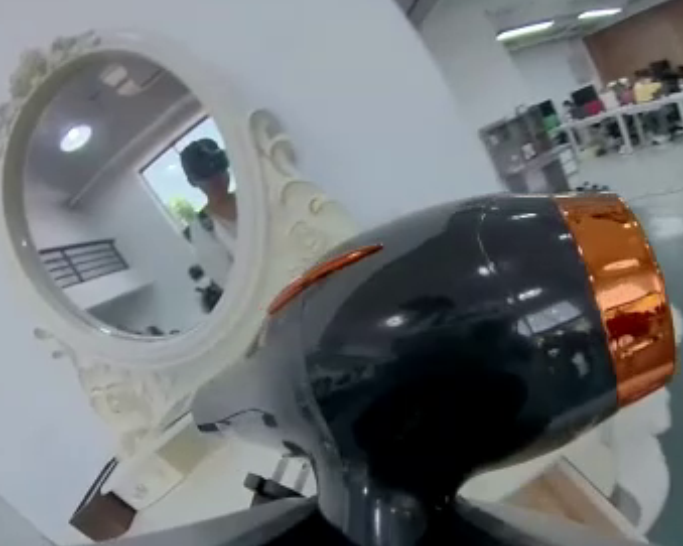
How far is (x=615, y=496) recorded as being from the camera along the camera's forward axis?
0.21 metres

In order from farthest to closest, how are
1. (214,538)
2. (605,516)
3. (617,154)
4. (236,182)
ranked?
(617,154)
(236,182)
(605,516)
(214,538)

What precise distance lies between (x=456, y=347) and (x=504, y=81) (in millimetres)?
4548

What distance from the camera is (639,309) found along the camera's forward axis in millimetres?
55

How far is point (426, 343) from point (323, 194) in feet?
1.56

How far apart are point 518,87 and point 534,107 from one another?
0.35m

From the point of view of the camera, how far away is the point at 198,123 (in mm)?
515

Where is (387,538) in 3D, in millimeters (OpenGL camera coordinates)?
(11, -77, -67)

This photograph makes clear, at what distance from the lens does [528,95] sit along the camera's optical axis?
3401 mm

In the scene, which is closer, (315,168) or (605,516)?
(605,516)

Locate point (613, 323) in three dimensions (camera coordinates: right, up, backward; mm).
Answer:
(67, -9, -57)

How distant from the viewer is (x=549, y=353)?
0.203 ft

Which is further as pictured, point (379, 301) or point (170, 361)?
point (170, 361)

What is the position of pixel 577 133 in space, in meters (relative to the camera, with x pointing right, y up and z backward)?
(3.527, 2.408, -3.945)

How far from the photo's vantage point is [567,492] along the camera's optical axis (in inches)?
6.56

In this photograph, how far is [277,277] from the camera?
53.3 centimetres

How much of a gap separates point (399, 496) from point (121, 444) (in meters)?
0.68

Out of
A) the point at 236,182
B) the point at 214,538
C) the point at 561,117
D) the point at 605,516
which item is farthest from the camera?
the point at 561,117

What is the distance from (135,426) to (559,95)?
5816 millimetres

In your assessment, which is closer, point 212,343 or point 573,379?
point 573,379

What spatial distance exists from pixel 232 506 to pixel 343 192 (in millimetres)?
501

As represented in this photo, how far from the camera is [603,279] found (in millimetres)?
61

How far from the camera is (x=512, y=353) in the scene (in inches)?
2.55
